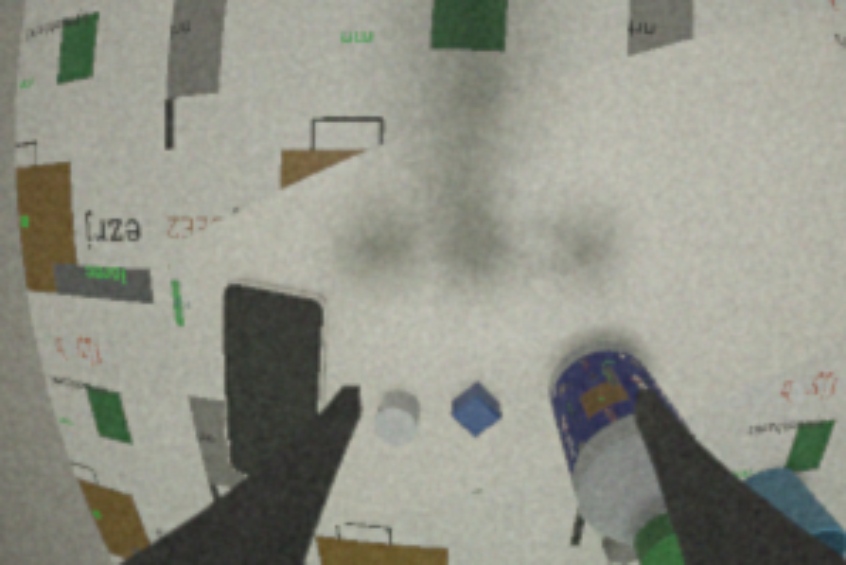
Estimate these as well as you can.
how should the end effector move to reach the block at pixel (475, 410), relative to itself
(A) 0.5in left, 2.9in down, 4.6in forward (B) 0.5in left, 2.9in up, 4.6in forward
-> (A) 0.5in left, 2.9in down, 4.6in forward
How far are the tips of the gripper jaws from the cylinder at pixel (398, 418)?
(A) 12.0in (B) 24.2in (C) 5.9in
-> (C) 5.9in
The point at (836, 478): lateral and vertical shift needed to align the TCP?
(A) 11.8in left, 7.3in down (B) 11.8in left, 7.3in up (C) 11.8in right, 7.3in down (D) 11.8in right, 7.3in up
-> (C) 11.8in right, 7.3in down
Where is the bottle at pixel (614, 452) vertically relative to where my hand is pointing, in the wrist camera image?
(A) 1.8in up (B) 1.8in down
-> (B) 1.8in down
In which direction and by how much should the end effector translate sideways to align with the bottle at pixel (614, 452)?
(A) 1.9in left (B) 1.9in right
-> (B) 1.9in right
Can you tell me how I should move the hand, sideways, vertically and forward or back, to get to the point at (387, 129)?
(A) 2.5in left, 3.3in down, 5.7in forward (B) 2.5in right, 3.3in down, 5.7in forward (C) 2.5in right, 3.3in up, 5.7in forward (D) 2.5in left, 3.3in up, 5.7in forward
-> (D) 2.5in left, 3.3in up, 5.7in forward
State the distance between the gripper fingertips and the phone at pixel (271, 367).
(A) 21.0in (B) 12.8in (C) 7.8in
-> (C) 7.8in
